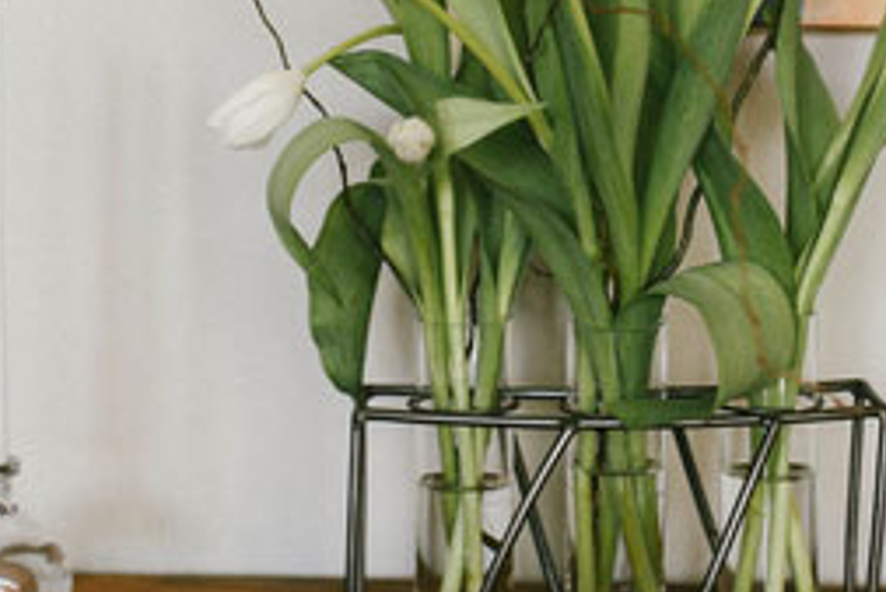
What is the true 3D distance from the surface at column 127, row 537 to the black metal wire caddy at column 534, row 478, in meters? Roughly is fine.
0.3 meters
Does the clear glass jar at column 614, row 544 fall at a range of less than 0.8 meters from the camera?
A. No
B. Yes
A
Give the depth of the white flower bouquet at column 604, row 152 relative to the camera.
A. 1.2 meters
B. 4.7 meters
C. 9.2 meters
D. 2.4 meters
A
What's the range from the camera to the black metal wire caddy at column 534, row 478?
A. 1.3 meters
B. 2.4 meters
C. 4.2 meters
A
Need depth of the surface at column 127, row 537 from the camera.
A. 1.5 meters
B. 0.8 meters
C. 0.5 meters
A
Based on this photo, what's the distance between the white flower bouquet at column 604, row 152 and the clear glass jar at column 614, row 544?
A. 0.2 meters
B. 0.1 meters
A
